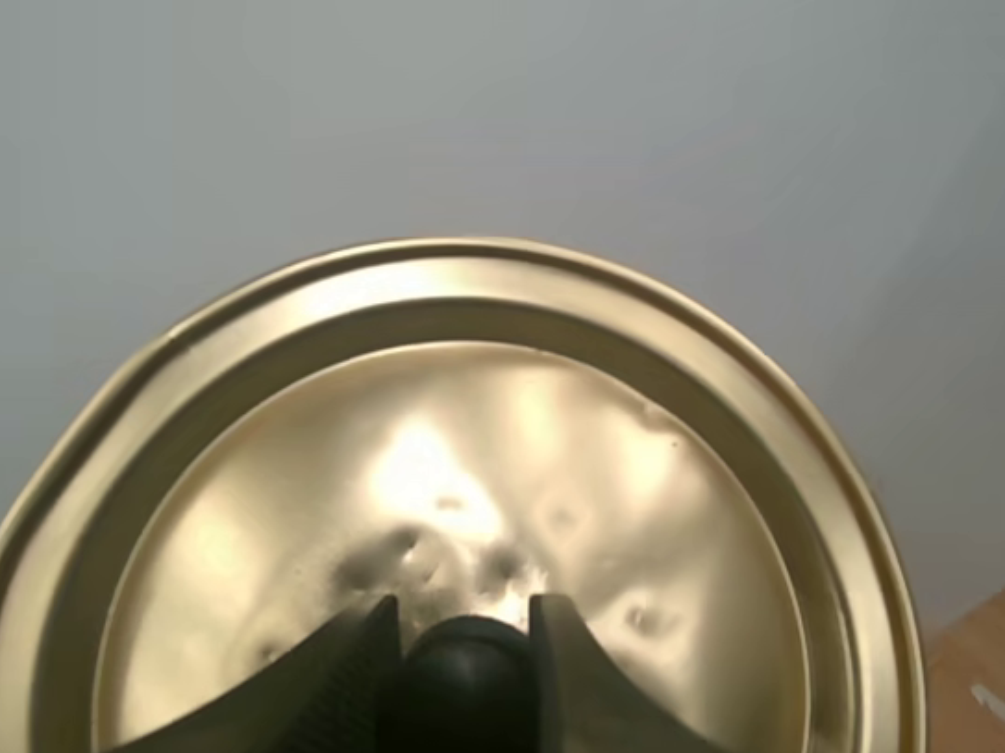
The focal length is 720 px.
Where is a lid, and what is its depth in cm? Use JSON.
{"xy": [450, 426], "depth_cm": 14.8}
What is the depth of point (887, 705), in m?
0.132
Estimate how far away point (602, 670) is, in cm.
9.7
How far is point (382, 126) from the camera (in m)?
0.325
